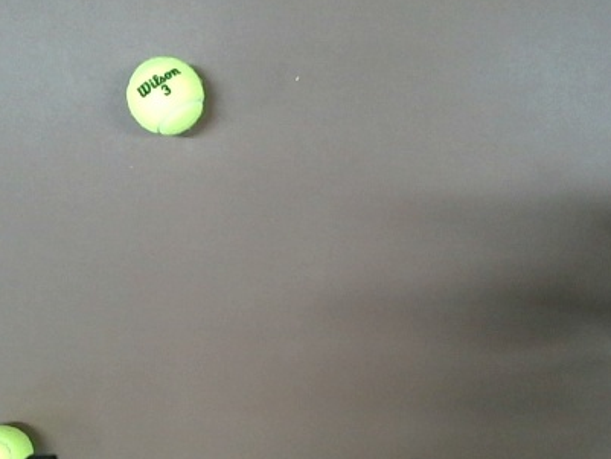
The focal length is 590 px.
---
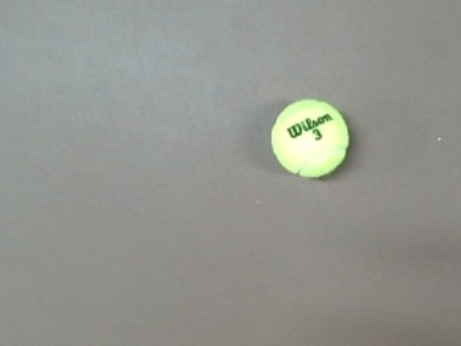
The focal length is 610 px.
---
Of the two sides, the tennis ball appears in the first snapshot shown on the left.
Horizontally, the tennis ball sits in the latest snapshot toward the right.
